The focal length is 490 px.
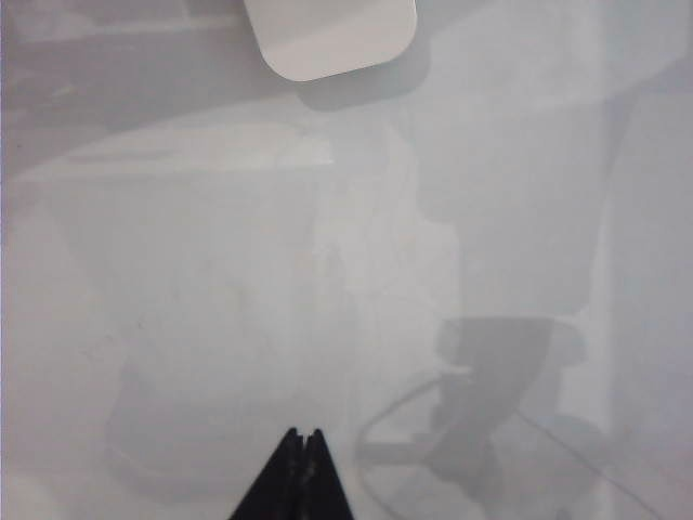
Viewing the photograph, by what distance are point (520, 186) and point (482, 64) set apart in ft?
0.185

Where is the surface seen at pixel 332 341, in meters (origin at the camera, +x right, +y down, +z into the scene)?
(-0.010, 0.041, 0.241)

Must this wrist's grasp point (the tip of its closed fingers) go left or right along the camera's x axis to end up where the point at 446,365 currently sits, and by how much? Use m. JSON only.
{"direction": "right", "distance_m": 0.055}

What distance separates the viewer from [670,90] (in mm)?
213

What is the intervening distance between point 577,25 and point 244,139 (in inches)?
5.93

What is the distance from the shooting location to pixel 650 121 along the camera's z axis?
0.711 feet

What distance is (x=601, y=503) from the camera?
0.794 ft

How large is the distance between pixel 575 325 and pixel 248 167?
17.0 cm

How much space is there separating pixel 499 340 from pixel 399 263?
61 millimetres

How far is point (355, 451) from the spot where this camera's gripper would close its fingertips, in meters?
0.161

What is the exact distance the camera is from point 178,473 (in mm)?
256

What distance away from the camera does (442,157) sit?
0.224 m

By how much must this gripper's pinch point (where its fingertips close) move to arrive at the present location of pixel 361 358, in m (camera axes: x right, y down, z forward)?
(0.013, 0.012, 0.146)

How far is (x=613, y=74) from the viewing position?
0.698ft

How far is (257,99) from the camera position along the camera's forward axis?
0.216 m

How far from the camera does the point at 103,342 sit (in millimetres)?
245

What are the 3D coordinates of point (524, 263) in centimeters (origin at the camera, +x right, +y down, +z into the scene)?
(8.1, 0.2, 23.1)

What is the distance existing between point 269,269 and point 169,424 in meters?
0.097

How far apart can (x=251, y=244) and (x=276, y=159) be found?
42 millimetres

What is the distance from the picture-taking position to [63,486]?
0.841 ft

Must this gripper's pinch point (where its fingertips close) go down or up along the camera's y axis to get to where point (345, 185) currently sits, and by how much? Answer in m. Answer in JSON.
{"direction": "up", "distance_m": 0.071}

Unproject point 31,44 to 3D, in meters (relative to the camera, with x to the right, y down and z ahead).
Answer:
(-0.133, -0.088, 0.203)
